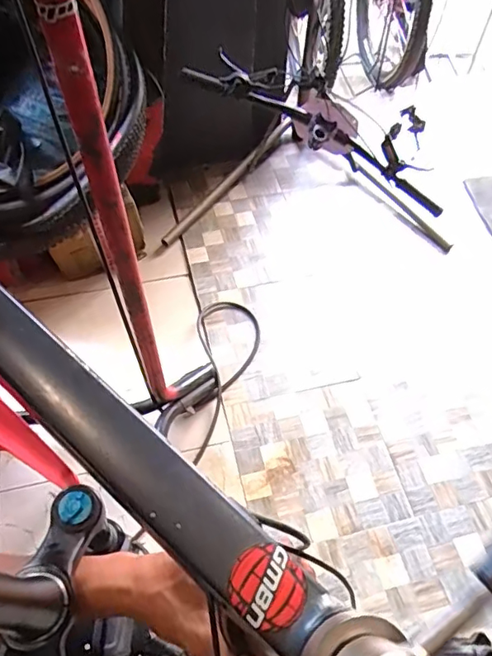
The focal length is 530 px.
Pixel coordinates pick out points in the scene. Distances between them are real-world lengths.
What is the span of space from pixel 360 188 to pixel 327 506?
113.8 centimetres

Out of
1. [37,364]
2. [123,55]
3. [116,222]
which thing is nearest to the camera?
[37,364]

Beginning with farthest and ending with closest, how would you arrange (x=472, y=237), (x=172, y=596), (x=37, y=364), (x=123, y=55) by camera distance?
1. (x=472, y=237)
2. (x=123, y=55)
3. (x=172, y=596)
4. (x=37, y=364)

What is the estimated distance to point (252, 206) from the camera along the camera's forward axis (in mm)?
1831

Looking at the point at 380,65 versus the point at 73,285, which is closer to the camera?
the point at 73,285

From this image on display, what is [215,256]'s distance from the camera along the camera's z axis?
1.730m

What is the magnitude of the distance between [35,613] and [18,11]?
1.335 m

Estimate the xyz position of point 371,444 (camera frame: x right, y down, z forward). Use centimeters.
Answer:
(33.1, 30.7, 139.2)

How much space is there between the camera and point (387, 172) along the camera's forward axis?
1.320 m

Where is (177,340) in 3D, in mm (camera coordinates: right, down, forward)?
(-208, 39, 1606)

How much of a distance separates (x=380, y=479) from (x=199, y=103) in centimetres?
115.1

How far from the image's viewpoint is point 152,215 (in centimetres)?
177.2

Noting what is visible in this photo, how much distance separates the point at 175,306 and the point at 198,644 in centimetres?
130.6

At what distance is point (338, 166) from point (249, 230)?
0.430 metres

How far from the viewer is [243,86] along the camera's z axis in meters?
1.271

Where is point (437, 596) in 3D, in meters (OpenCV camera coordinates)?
(0.437, 0.609, 1.196)

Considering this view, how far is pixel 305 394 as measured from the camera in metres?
1.477

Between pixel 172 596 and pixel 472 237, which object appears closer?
pixel 172 596

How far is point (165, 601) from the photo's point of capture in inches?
15.50

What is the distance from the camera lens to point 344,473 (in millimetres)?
1355

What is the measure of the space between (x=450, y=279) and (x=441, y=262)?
0.069 m

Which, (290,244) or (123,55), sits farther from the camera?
(290,244)

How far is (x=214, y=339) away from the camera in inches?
60.71
